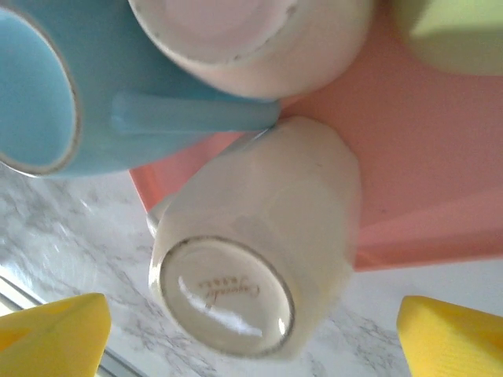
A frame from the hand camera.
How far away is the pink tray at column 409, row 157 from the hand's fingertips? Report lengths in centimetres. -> 12.6 centimetres
